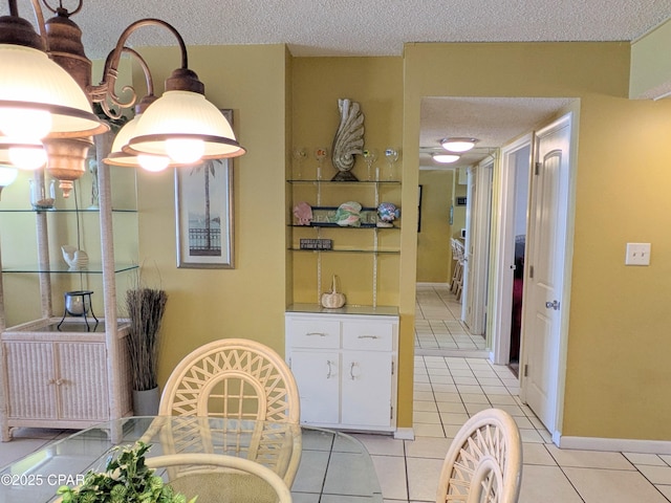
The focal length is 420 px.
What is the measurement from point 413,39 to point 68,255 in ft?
8.40

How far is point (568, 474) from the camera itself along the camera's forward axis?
236cm

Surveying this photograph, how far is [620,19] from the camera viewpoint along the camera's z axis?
7.08ft

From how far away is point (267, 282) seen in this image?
2752 millimetres

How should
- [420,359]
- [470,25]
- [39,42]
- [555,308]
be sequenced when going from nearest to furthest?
[39,42] → [470,25] → [555,308] → [420,359]

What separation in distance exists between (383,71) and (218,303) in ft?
6.17

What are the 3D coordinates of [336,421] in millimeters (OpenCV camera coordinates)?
(3, 1079, 2680)

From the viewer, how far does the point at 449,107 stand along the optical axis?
2.74m

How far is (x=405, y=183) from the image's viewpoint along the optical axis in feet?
8.59

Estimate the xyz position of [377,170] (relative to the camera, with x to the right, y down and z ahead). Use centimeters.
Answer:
(29, -55, 288)

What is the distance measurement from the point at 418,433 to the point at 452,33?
2458mm

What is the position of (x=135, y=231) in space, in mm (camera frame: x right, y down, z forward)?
(-1369, -140, 2900)

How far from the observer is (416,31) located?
2.38 m

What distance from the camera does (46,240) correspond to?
2902mm

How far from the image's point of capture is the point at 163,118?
103cm

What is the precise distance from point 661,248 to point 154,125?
2.78 metres

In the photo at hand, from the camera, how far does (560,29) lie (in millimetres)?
2312

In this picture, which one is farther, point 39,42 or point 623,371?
point 623,371

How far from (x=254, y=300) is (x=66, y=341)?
115 centimetres

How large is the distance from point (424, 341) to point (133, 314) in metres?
2.96

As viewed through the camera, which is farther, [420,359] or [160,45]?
[420,359]

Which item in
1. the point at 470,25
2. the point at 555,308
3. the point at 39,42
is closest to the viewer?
the point at 39,42

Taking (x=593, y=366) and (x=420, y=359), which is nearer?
(x=593, y=366)
